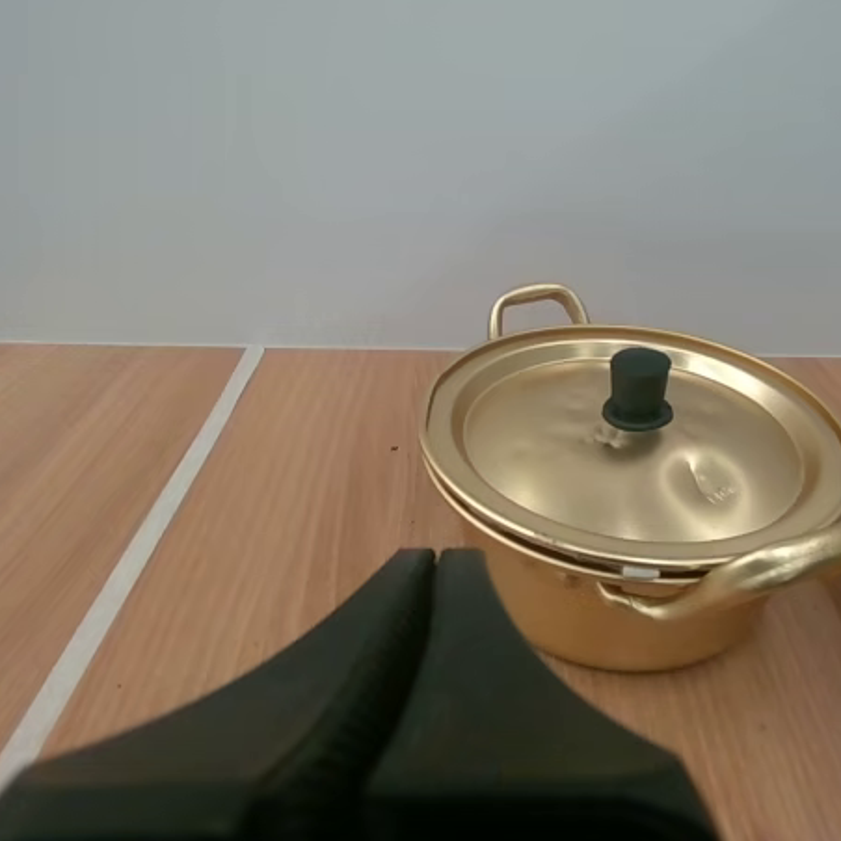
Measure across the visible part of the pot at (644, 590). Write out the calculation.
Actual size ≈ 18.7 cm
Opposite edges: (536, 286), (745, 634)
Apparent size = √((745 − 536)² + (634 − 286)²) = 406 px
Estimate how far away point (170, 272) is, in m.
0.464
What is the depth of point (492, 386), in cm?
32.1
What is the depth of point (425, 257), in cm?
46.3
